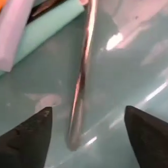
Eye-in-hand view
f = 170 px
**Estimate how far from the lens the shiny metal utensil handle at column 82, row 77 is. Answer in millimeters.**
The depth is 129 millimetres.

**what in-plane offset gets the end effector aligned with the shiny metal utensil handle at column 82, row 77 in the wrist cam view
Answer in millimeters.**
Slide 3 millimetres left and 16 millimetres up.

